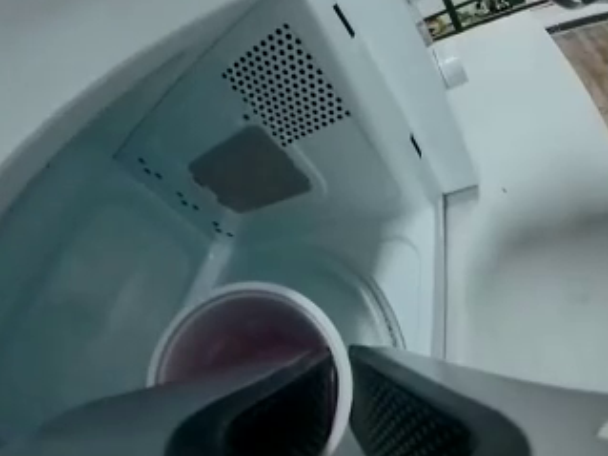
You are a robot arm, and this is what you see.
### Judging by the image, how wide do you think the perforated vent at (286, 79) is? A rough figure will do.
Approx. 6 cm.

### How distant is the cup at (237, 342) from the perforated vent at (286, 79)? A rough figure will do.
Approx. 14 cm.

